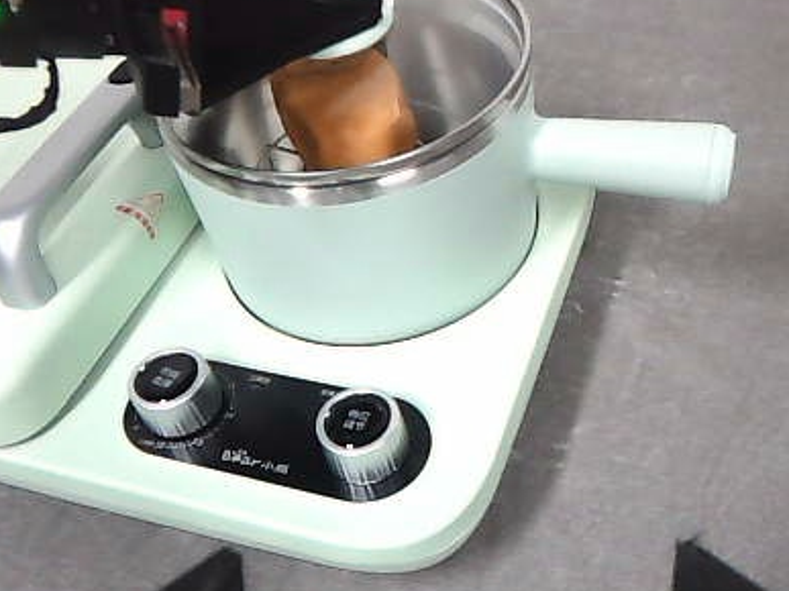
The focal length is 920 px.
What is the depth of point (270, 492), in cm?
35.7
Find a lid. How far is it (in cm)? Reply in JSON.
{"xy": [437, 45], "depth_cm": 41.7}
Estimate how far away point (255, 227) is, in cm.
35.4
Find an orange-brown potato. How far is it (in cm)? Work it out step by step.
Location: (345, 106)
Endpoints: (285, 128), (405, 89)
Apparent span = √((405 - 285)² + (128 - 89)²) = 126 px
True span ≈ 5.3 cm
Depth = focal length · true span / apparent span = 920 · 5.3 / 126 = 38.7 cm
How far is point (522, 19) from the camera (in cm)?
37.9
